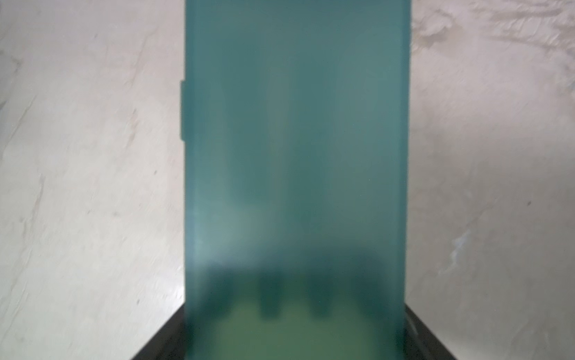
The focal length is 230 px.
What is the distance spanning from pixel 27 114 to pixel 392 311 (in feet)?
0.882

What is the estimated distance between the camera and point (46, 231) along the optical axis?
0.568 ft

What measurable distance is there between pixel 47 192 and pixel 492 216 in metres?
0.298

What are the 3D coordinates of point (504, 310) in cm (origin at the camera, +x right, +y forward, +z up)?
(12.4, 13.0, -6.9)

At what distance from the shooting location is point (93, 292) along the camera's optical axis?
165mm

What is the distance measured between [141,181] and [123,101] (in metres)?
0.058

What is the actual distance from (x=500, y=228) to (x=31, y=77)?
0.342 metres

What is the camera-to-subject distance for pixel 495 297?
13.1 cm

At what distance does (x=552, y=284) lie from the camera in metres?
0.128

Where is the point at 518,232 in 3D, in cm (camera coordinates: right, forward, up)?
(13.5, 13.2, -2.9)

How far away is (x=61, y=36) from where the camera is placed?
0.609ft

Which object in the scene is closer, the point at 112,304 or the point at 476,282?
the point at 476,282

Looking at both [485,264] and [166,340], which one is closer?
[166,340]

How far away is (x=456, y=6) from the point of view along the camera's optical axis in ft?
0.481

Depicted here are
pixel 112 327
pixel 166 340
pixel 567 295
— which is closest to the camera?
pixel 166 340

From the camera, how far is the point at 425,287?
0.449 ft

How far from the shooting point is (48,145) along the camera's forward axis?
0.586 ft

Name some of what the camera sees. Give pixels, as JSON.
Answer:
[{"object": "green case", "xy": [297, 130]}]
